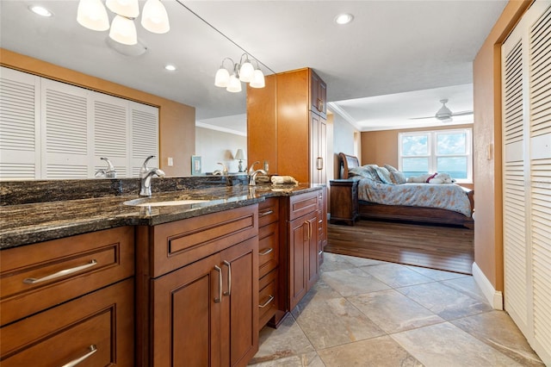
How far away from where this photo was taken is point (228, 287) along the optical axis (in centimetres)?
102

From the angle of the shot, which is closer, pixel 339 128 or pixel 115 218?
pixel 115 218

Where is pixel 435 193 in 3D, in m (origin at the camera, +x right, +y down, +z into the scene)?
(2.84, 0.18, 4.44)

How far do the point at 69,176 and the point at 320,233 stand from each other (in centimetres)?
212

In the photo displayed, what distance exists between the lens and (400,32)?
203cm

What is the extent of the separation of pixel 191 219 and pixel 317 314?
4.39 ft

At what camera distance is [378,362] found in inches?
52.0

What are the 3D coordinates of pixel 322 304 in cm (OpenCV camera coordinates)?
(36, 92, 190)

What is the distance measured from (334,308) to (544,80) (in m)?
1.81

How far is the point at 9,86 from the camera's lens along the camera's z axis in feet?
3.30

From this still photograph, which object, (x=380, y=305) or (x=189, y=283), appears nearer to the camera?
(x=189, y=283)

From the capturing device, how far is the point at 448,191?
4.36 meters

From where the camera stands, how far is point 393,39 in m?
2.14

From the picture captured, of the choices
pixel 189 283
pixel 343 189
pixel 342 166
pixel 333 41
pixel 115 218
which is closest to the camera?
pixel 115 218

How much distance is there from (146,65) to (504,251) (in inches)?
107

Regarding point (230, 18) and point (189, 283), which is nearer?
point (189, 283)

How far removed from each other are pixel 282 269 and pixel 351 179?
353cm

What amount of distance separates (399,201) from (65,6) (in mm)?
4985

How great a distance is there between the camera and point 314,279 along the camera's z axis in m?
2.11

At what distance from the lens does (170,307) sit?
790 mm

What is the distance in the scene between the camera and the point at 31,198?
1034mm

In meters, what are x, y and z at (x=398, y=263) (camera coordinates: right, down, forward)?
(1.33, 0.86, 2.71)

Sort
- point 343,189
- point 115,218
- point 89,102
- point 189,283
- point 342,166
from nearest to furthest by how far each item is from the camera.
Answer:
point 115,218 → point 189,283 → point 89,102 → point 343,189 → point 342,166
